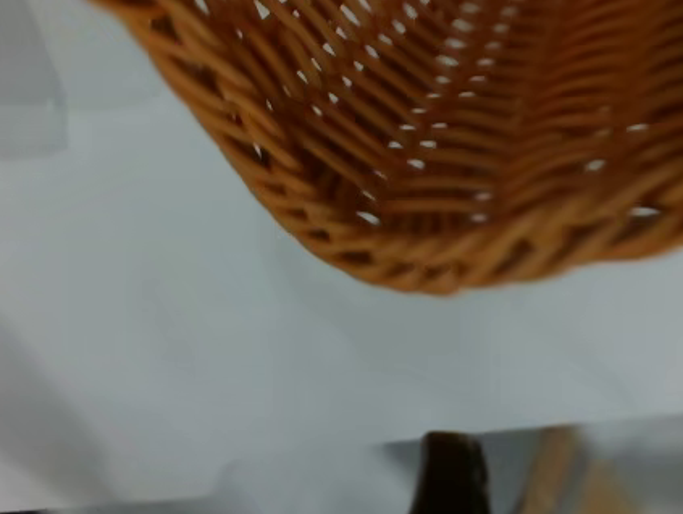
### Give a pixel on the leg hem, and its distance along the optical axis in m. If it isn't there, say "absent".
absent

